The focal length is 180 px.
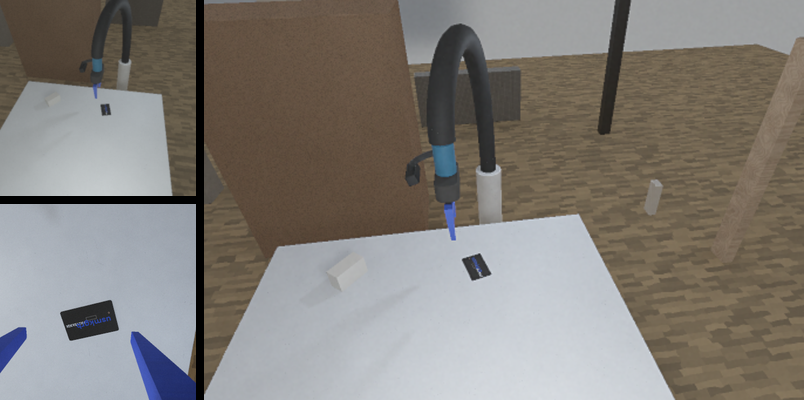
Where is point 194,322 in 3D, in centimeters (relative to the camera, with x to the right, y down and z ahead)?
(15.3, 3.2, 28.4)

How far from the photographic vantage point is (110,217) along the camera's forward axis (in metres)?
0.24

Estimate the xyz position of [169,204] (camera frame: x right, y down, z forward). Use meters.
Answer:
(0.094, -0.129, 0.237)

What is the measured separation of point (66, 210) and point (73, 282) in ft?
0.33

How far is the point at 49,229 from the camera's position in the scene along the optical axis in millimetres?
251

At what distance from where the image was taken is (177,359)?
30.5 centimetres

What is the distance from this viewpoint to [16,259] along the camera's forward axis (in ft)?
0.87

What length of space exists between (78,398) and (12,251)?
0.28 m

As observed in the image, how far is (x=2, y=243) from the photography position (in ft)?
0.85

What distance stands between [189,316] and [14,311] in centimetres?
28.0

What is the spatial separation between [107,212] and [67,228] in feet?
0.19

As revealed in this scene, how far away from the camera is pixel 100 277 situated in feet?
0.88

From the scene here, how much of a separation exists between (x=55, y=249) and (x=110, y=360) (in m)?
0.20

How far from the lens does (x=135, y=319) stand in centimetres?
28.7

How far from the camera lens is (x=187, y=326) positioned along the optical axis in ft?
0.94

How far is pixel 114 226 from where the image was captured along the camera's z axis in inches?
9.73

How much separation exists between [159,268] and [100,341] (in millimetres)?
149

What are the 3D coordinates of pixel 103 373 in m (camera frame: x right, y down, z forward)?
(0.009, 0.129, 0.320)
